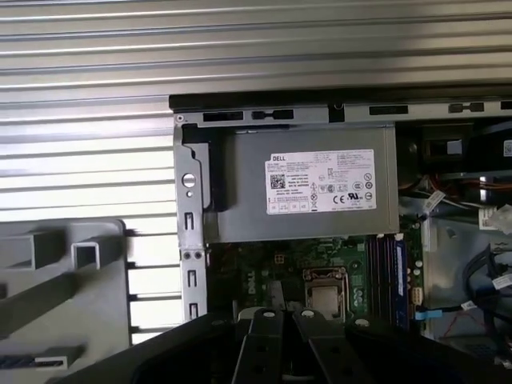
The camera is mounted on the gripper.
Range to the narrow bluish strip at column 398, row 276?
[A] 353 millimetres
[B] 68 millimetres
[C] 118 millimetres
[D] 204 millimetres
A
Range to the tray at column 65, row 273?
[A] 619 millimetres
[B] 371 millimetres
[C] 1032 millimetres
B
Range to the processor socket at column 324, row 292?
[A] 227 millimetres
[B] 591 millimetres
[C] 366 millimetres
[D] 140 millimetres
C
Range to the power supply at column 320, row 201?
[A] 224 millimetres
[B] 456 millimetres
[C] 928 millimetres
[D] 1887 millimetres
A
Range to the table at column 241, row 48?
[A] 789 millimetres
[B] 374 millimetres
B
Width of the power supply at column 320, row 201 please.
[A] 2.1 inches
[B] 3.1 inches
B
